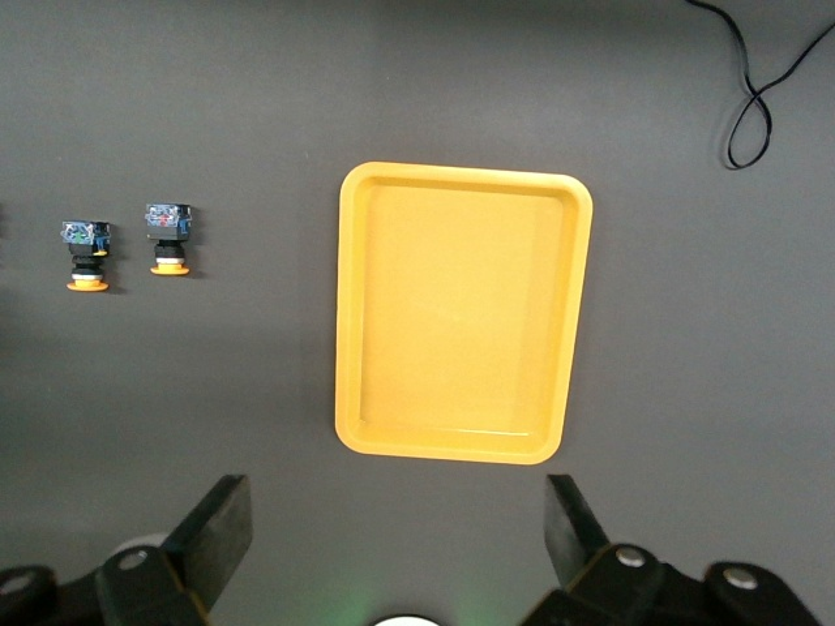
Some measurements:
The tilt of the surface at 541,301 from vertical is 89 degrees.
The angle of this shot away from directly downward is 13 degrees.
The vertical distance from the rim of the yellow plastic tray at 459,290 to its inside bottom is 2.6 centimetres.
